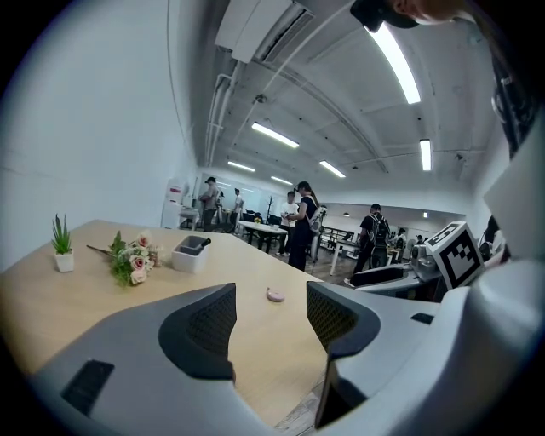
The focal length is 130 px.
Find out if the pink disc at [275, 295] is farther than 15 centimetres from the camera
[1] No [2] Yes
[2]
